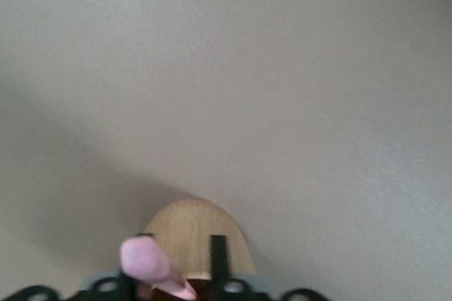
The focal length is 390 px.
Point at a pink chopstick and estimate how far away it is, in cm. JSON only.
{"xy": [154, 266], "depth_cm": 12.5}
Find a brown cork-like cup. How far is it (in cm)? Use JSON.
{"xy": [192, 237], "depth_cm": 22.5}
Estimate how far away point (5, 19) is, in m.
0.276
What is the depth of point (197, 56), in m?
0.282
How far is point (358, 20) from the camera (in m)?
0.284
